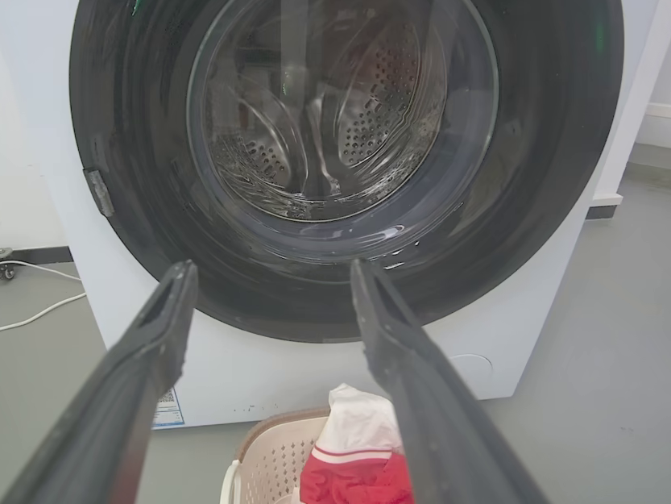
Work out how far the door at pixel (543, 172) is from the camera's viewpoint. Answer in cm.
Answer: 42.0 cm
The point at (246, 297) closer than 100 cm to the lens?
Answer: yes
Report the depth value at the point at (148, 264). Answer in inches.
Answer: 16.0 in
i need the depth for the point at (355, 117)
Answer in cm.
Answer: 45.3 cm
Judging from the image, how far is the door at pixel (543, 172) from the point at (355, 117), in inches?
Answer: 7.9 in
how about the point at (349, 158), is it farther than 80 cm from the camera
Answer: no
